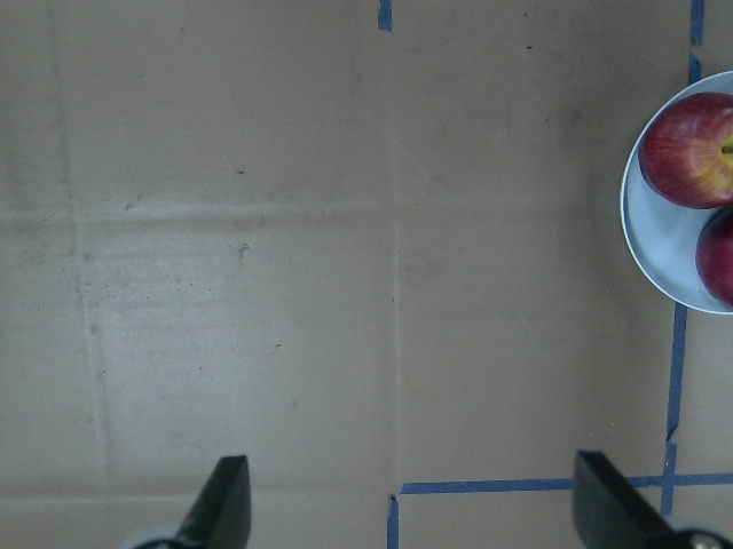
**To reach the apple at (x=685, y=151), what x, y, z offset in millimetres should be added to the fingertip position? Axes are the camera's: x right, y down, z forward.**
(193, -138, 181)

